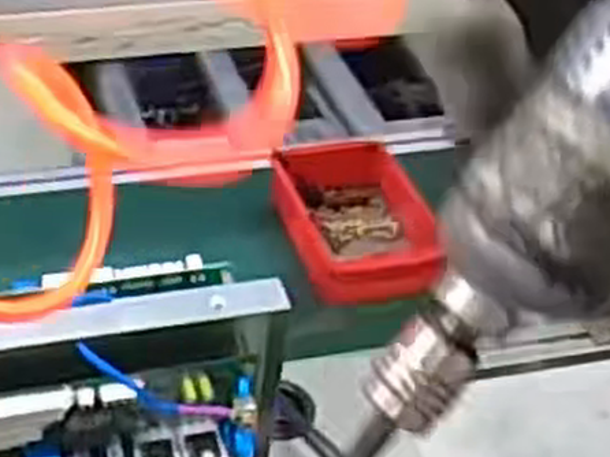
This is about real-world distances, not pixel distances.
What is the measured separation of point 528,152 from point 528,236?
17mm

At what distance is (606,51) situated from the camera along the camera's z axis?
0.230 m

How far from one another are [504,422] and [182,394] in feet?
1.669

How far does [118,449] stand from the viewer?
489 millimetres

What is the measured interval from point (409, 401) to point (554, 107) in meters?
0.070

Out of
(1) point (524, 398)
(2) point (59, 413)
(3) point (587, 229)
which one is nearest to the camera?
(3) point (587, 229)

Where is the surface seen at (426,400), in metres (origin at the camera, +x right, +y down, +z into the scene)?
(0.026, 0.037, 0.243)

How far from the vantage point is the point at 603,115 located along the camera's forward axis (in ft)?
0.735

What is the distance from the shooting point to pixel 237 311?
47.3 centimetres

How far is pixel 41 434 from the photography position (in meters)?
0.474

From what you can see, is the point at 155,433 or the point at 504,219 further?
the point at 155,433

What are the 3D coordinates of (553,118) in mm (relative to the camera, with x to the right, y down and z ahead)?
(50, -22, 227)

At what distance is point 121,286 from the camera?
487 millimetres

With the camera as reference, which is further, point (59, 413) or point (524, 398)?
point (524, 398)

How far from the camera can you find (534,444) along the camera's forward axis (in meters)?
0.933

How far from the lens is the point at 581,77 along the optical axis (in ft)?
0.751

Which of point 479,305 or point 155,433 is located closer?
point 479,305

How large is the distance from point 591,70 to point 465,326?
60mm

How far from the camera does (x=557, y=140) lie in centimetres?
22.6

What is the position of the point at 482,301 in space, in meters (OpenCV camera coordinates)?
(0.038, 0.016, 0.240)

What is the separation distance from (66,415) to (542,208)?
30.3cm

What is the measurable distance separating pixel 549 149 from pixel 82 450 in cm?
32.3

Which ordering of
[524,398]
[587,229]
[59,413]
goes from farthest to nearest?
[524,398] > [59,413] > [587,229]
